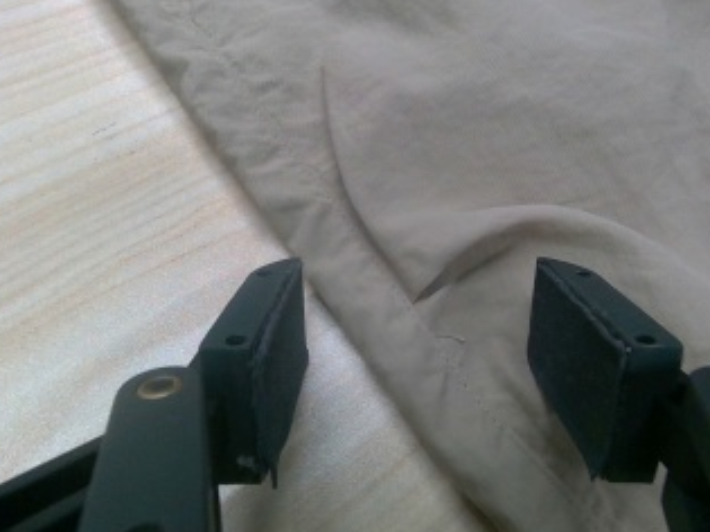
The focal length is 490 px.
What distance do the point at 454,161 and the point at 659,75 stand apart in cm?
8.3

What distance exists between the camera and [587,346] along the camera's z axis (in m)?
0.08

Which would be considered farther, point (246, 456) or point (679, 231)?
point (679, 231)

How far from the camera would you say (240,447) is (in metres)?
0.07

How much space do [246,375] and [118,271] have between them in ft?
0.22

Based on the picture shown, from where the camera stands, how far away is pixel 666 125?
0.457 feet

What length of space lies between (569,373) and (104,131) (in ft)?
0.42

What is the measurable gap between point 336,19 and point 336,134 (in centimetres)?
5.2

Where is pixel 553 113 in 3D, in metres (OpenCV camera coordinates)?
(0.056, -0.043, 0.136)

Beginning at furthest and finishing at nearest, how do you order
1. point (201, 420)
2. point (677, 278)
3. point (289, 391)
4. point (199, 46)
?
point (199, 46), point (677, 278), point (289, 391), point (201, 420)

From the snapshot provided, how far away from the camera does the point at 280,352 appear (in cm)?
8.0

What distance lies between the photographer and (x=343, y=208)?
115 mm

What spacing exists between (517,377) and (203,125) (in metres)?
0.10

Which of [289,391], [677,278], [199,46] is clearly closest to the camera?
[289,391]

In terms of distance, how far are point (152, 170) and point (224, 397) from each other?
0.270 feet

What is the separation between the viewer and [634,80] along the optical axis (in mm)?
148

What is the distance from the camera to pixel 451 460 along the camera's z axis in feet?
0.29

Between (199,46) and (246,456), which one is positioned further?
(199,46)

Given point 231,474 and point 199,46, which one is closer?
point 231,474

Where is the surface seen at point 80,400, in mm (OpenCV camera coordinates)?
(-59, 29, 107)

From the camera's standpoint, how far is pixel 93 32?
0.488ft

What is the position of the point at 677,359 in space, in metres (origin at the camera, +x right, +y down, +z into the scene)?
(0.044, 0.013, 0.065)

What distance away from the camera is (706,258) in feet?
0.38
